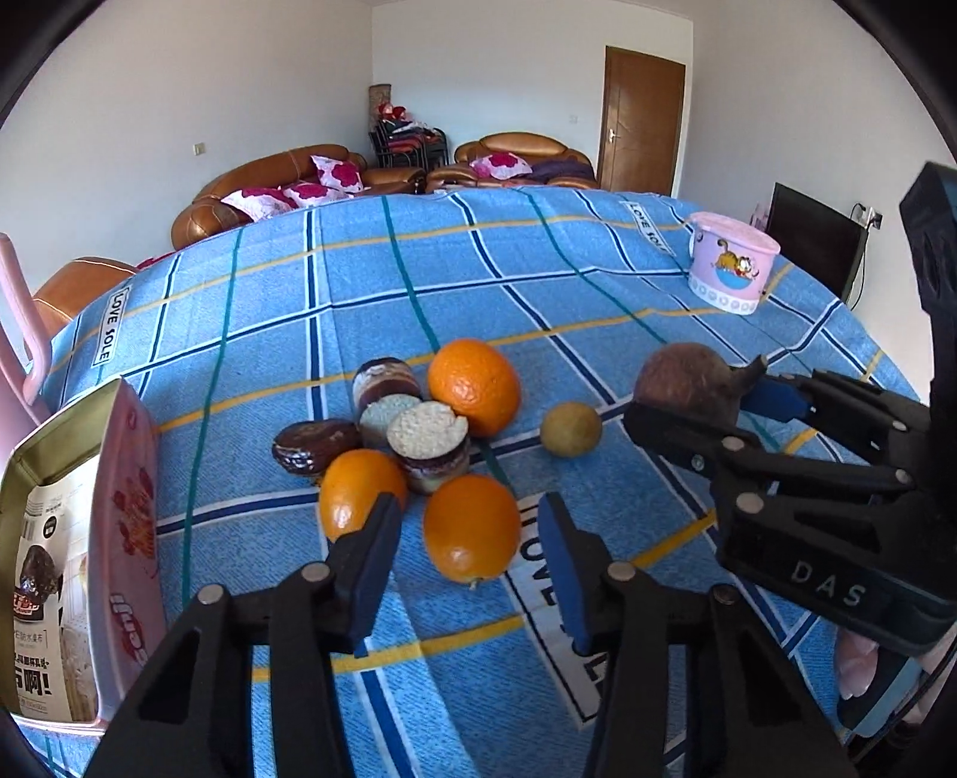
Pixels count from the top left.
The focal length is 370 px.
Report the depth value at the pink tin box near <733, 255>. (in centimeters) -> 25.6 cm.
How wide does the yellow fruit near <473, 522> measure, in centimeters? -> 3.3 cm.
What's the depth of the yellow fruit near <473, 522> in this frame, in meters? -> 0.116 m.
